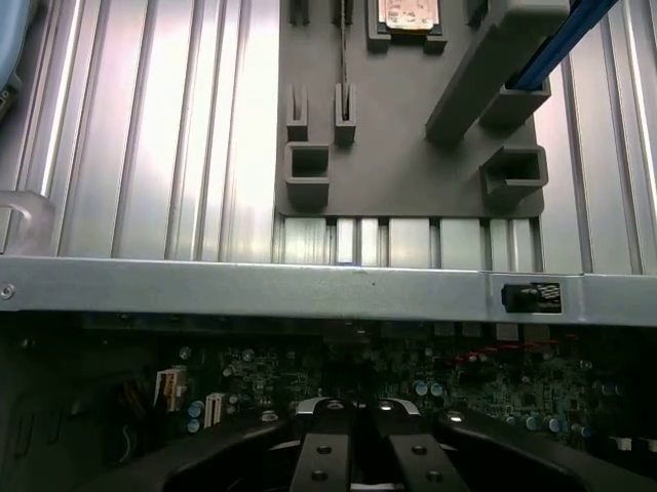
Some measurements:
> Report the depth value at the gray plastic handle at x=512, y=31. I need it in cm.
20.6 centimeters, roughly.
